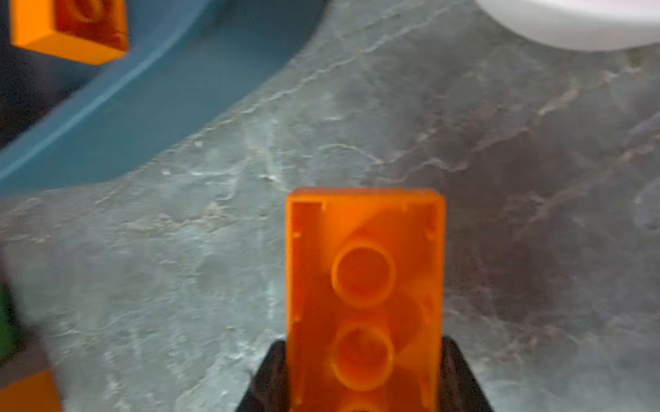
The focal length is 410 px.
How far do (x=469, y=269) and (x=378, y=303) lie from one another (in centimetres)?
5.3

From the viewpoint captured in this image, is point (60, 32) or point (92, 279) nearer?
point (60, 32)

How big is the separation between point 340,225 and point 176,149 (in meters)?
0.104

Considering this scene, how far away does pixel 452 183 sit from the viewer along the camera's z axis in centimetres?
12.8

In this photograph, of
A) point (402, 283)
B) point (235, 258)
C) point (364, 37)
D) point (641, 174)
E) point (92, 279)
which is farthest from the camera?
point (92, 279)

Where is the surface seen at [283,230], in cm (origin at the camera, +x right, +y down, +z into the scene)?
(-1.6, 0.7, 15.1)

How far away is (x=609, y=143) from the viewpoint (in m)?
0.111

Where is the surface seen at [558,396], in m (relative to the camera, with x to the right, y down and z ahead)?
(0.064, 0.048, 0.121)

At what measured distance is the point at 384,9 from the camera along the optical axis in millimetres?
131

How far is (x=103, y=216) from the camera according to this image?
0.597ft

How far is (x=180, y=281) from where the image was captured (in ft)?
0.553

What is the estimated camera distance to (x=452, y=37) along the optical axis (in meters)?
0.124

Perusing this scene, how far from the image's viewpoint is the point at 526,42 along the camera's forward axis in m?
0.116

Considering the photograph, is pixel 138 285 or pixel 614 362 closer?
pixel 614 362

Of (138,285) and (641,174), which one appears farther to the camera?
(138,285)

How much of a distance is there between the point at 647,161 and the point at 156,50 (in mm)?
125

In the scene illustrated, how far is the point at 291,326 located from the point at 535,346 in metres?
0.075

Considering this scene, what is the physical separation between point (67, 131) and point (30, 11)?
0.083m

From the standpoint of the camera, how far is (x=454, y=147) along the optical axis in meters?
0.127

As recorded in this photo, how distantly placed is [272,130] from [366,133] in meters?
0.035

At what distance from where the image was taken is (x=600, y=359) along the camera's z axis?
116 mm

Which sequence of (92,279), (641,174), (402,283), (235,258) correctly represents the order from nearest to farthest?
(402,283)
(641,174)
(235,258)
(92,279)

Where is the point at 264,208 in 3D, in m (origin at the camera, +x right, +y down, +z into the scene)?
(-0.023, 0.000, 0.153)
